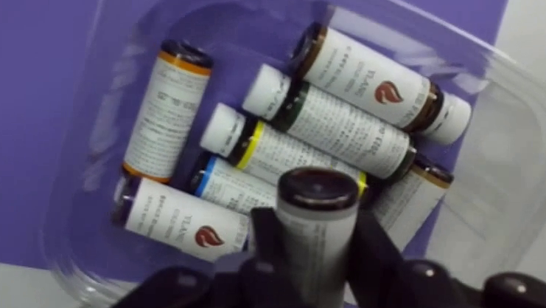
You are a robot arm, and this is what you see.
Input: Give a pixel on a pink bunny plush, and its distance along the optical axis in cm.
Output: The camera can't see the pink bunny plush from here.
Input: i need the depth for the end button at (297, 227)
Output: This image doesn't seem to have an end button in it.
Input: I want to know how far pixel (225, 216) is from pixel (341, 38).
Output: roughly 8.9 cm
Input: Camera-to-whitish bottle at (317, 241) range?
Output: roughly 15.3 cm
